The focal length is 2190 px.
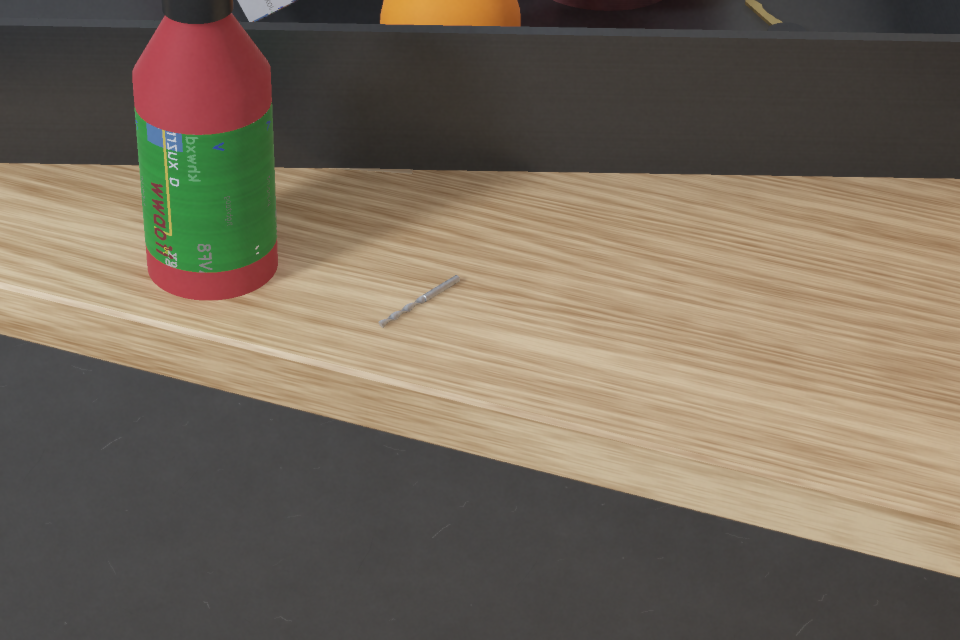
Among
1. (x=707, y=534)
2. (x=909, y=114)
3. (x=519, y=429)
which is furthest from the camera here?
(x=707, y=534)

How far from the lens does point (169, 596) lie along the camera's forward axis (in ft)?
5.824

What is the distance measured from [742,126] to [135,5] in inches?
14.04

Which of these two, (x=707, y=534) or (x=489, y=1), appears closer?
(x=489, y=1)

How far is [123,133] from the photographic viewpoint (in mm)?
1058

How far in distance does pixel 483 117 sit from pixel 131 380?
1.026 meters

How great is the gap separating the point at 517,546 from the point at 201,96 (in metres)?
0.972

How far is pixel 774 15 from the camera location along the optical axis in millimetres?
1208

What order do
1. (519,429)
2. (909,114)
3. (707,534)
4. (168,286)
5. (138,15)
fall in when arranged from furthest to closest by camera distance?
(707,534), (138,15), (909,114), (168,286), (519,429)

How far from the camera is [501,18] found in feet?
3.574

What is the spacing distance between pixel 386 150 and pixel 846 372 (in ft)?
0.854

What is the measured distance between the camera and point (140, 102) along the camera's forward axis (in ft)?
3.056

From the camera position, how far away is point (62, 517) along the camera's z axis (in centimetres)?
185.4

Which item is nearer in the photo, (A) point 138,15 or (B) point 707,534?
(A) point 138,15

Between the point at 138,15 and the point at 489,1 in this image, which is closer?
the point at 489,1

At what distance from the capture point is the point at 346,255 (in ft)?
3.301

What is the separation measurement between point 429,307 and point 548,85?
0.456ft

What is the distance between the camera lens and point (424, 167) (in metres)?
1.069

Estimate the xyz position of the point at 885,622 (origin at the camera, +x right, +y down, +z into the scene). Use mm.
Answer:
(328, 244, 1767)

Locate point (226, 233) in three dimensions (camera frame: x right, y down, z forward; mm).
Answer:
(-111, -38, 955)

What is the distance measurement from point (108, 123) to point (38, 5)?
0.577ft

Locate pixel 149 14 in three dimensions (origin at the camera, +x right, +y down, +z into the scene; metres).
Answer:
(-0.180, -0.167, 1.194)

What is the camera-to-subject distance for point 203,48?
91.6 cm
